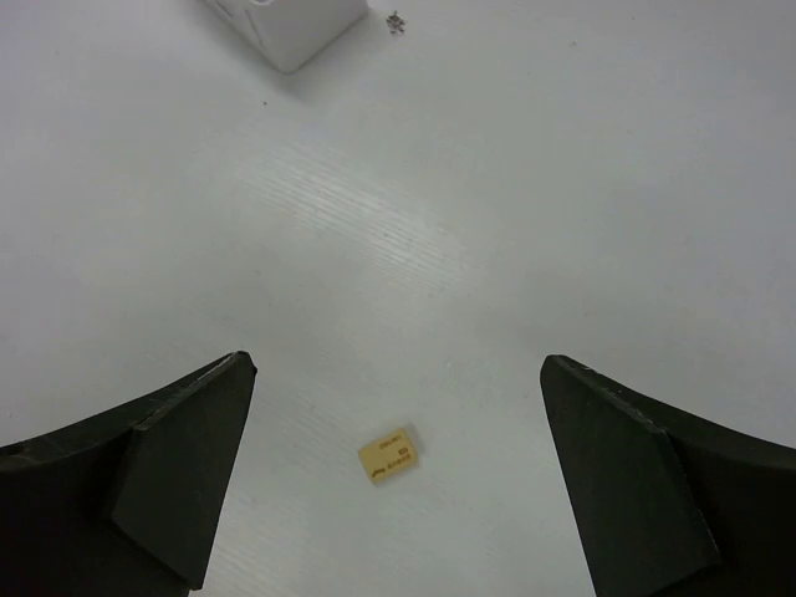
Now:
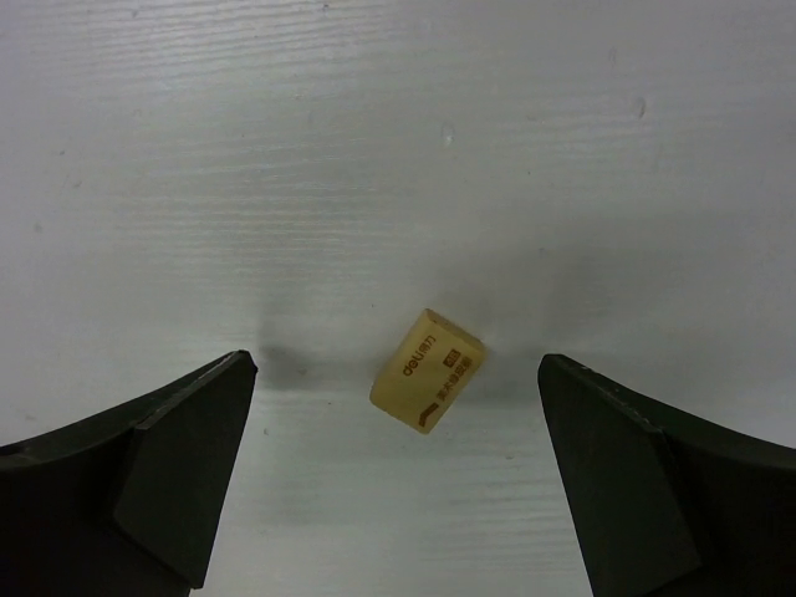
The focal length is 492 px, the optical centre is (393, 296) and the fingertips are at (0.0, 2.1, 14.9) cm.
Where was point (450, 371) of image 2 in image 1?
[399, 456]
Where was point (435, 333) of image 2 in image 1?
[402, 436]
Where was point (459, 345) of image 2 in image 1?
[409, 446]
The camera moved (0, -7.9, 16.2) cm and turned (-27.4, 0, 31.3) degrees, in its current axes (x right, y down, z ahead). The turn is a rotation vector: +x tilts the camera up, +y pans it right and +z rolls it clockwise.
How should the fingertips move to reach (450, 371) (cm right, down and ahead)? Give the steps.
In image 1: (399, 456)
Lens distortion: small
With the camera's turn undone = (399, 456) rotated by (27.4, 0, -31.3) degrees = (416, 200)
Parallax in y = 200 - 371 = -171 px
Pixels from centre = 200 - 296 = -96 px
Depth = (focal length · move down - pixels from centre · move ahead) / parallax = (492 · (-7.9) - (-96) · 16.2) / (-171) = (-3886.8 - (-1555.2)) / (-171) = -2331.6 / (-171) = 13.6 cm
Right of the camera = (x - centre x) · depth / focal length = (450 - 393) · 13.6 / 492 = 1.6 cm
Down from the camera = (y - centre y) · depth / focal length = (371 - 296) · 13.6 / 492 = 2.1 cm
From the fingertips = (right, down, depth) - fingertips = (1.6, 2.1, 13.6) - (0.0, 2.1, 14.9) = (1.6, 0.0, -1.3) cm
If I closed now, would that point be between the fingertips? yes
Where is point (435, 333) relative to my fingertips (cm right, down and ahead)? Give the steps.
In image 1: (402, 436)
Lens distortion: small
With the camera's turn undone = (402, 436) rotated by (27.4, 0, -31.3) degrees = (409, 182)
Parallax in y = 182 - 333 = -151 px
Pixels from centre = 182 - 296 = -114 px
Depth = (focal length · move down - pixels from centre · move ahead) / parallax = (492 · (-7.9) - (-114) · 16.2) / (-151) = (-3886.8 - (-1846.8)) / (-151) = -2040 / (-151) = 13.5 cm
Right of the camera = (x - centre x) · depth / focal length = (435 - 393) · 13.5 / 492 = 1.2 cm
Down from the camera = (y - centre y) · depth / focal length = (333 - 296) · 13.5 / 492 = 1.0 cm
From the fingertips = (right, down, depth) - fingertips = (1.2, 1.0, 13.5) - (0.0, 2.1, 14.9) = (1.2, -1.1, -1.4) cm
If I closed now, would that point be between the fingertips? maybe
